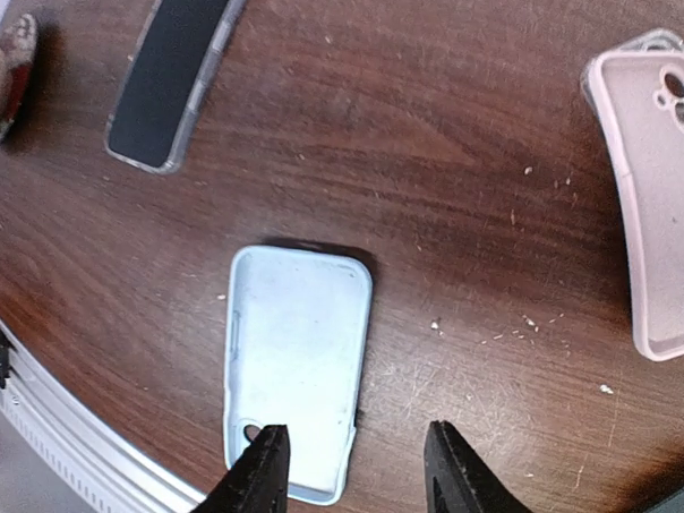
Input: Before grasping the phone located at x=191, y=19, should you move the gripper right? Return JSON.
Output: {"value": false}
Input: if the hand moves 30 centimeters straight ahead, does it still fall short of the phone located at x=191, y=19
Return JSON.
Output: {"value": false}
